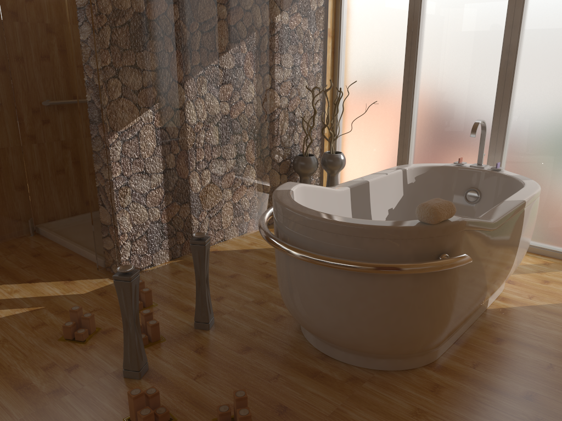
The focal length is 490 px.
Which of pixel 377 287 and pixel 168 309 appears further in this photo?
pixel 168 309

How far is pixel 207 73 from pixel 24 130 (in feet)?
4.81

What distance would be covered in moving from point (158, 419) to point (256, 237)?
6.39 feet

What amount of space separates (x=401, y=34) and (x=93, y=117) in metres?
2.30

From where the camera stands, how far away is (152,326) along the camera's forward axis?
222 centimetres

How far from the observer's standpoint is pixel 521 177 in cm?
286

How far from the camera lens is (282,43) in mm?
3508

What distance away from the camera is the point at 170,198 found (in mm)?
3022

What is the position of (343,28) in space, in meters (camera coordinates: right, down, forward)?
(0.50, -1.47, 3.93)

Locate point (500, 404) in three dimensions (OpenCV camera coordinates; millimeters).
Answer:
(837, 741, 1853)

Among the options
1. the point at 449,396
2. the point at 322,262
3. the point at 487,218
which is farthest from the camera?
the point at 487,218

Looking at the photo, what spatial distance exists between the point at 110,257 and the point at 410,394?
6.05 feet

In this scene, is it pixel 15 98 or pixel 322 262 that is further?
pixel 15 98

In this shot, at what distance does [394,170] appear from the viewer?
3.02 metres

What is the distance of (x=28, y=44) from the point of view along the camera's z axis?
11.1 ft

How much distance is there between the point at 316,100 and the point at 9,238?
2443 millimetres

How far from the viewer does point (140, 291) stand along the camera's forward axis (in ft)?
8.47

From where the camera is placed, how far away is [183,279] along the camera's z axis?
2.90 meters

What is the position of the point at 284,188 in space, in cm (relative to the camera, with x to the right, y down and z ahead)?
(2, -10, 221)

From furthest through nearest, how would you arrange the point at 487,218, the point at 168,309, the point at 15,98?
the point at 15,98
the point at 168,309
the point at 487,218

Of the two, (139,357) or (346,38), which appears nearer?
(139,357)

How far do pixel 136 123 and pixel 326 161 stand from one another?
160cm

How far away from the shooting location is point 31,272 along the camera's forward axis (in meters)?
2.98
